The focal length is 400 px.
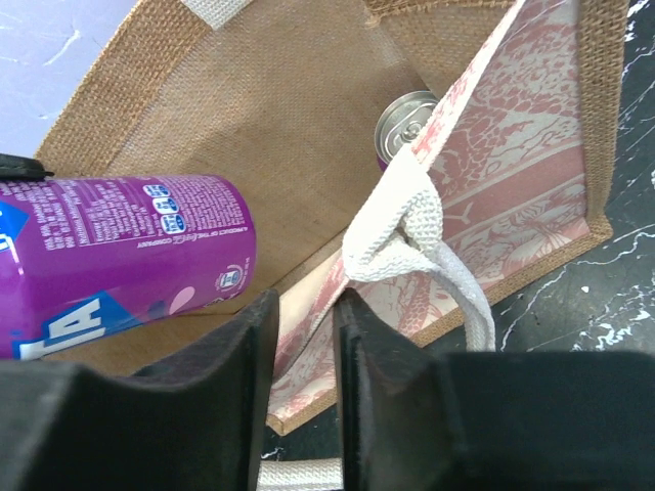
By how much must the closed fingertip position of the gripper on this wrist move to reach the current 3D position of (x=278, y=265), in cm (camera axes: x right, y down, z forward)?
(-4.0, -0.1, 24.7)

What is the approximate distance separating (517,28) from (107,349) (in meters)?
0.271

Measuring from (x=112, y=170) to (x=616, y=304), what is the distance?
34.1 centimetres

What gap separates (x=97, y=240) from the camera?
0.455ft

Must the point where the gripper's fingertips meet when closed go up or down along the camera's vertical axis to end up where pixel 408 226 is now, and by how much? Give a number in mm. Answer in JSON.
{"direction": "up", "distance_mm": 23}

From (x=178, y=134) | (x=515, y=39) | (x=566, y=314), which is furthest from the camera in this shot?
(x=566, y=314)

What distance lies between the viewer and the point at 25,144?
20.64 inches

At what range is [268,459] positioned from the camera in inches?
15.86

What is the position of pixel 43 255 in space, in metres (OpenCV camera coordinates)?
(-0.089, 0.002, 0.125)

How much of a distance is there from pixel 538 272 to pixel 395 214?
9.60 inches

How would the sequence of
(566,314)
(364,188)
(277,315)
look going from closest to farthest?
(277,315), (566,314), (364,188)

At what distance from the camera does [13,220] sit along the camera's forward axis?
123mm

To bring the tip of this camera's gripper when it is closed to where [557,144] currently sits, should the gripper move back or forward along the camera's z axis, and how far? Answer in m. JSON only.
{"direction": "forward", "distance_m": 0.027}

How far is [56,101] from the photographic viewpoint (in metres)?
0.511

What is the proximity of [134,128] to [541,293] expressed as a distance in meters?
0.300

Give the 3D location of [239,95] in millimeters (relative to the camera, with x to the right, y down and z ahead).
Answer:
(-52, -91, 236)

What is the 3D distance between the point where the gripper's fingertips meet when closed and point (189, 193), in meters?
0.071

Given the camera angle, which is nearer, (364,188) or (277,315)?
(277,315)

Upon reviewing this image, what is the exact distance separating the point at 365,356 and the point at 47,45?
57.6 cm

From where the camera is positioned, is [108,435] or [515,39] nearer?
[108,435]

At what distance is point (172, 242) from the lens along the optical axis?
0.526ft

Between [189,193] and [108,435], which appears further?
[189,193]

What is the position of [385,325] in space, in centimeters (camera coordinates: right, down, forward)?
(1.5, 2.0, 10.3)

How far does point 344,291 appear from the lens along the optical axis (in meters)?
0.134

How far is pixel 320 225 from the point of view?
37.7cm

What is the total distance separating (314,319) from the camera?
0.136 m

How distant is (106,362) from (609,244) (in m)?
0.354
